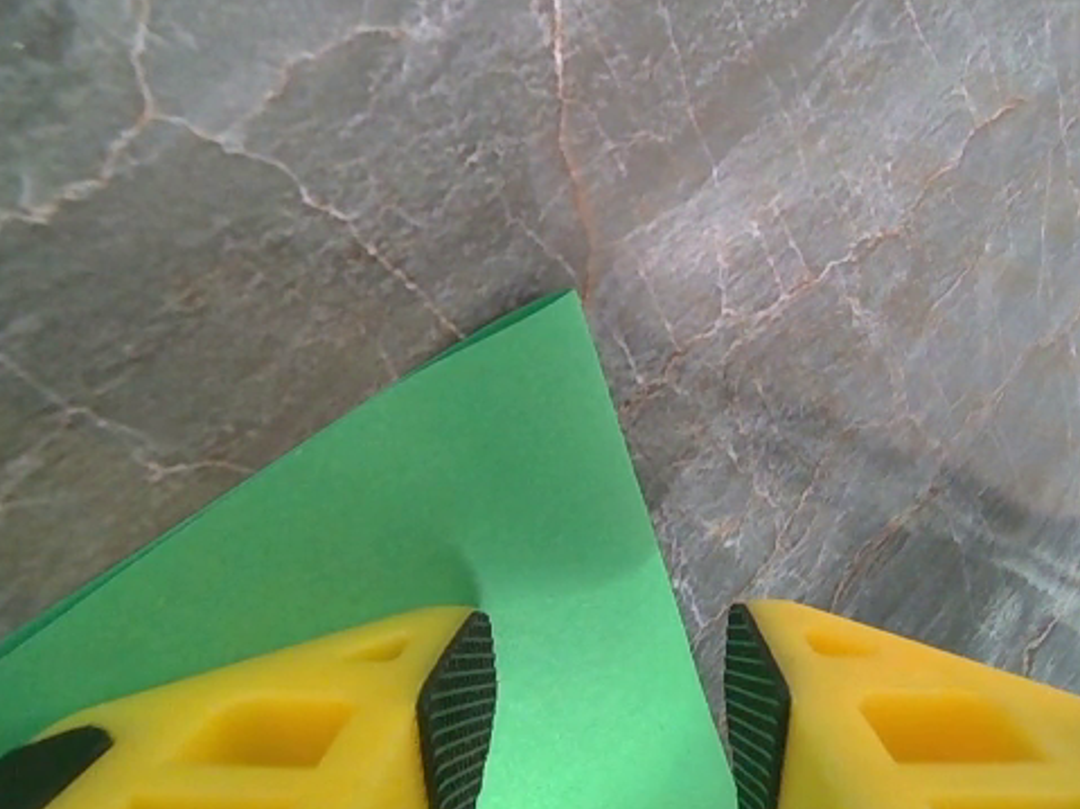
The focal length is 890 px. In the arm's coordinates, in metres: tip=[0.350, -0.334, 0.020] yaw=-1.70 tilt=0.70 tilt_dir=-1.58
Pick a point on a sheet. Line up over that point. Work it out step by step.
Sheet: pixel (445, 535)
Going straight down, the gripper lands at: (562, 604)
Gap right in the image ≈ -0.013 m
Gap up in the image ≈ 0.015 m
Image right, in the arm's axes = (cos(yaw), sin(yaw)) = (cos(-1.70), sin(-1.70)) = (-0.129, -0.992)
Image up, in the arm's axes = (-sin(yaw), cos(yaw)) = (0.992, -0.129)
Move = gap right · image right + gap up · image up = -0.013 · (-0.129, -0.992) + 0.015 · (0.992, -0.129) = (0.017, 0.011) m
Goal = tip + move = (0.350, -0.334) + (0.017, 0.011) = (0.367, -0.323) m
Length of the move = √(0.017² + 0.011²) = 0.02025 m
Lined up before moving (within 0.02 m)? 0.02025 ≥ 0.02, so no
